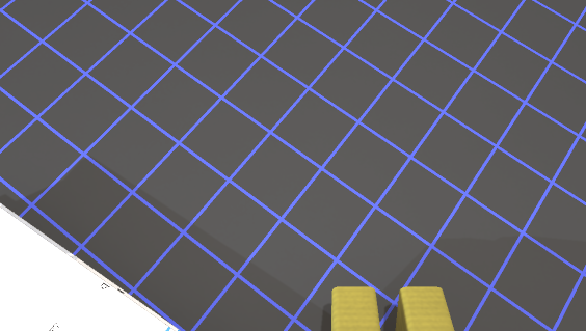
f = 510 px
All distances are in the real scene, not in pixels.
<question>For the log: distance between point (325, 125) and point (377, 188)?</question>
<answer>19 millimeters</answer>
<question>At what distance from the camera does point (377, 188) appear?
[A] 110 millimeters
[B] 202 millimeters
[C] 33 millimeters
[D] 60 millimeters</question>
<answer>A</answer>
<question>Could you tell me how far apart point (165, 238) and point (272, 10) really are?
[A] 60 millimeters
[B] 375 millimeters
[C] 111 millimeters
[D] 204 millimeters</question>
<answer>A</answer>
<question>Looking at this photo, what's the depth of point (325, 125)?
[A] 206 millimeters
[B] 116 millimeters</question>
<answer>B</answer>
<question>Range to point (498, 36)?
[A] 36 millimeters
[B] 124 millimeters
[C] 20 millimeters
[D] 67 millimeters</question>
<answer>B</answer>
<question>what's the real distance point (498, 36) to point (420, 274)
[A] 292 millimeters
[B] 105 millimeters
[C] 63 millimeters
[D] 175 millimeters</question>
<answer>C</answer>
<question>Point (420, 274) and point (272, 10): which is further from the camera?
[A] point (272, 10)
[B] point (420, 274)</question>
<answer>A</answer>
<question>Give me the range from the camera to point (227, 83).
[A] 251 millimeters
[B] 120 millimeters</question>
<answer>B</answer>
